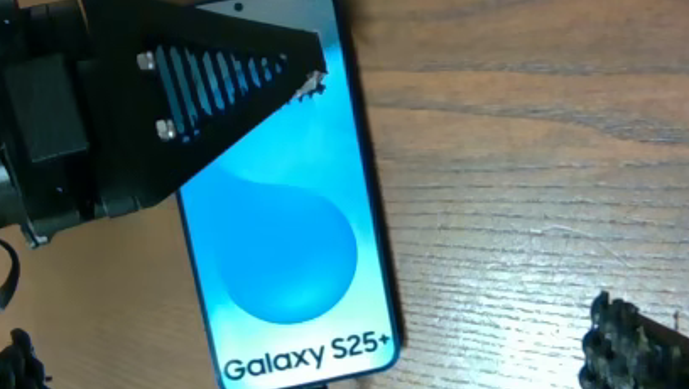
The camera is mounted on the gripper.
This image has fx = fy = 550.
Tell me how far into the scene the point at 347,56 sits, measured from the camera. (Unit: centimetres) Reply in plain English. Seen from the camera, the point at 347,56 lies at a depth of 21.4 cm.
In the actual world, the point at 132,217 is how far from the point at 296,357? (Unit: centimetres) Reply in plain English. The distance separating the point at 132,217 and the point at 296,357 is roughly 13.8 cm.
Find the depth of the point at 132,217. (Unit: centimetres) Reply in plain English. The point at 132,217 is at a depth of 30.9 cm.
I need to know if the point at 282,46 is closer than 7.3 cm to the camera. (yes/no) No
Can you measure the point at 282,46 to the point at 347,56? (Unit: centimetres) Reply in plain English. The real-world distance between the point at 282,46 and the point at 347,56 is approximately 4.1 cm.
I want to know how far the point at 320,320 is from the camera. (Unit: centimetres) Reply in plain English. The distance from the camera to the point at 320,320 is 23.0 cm.
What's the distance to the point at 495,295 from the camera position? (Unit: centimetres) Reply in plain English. Along the camera's viewing axis, the point at 495,295 is 20.8 cm out.
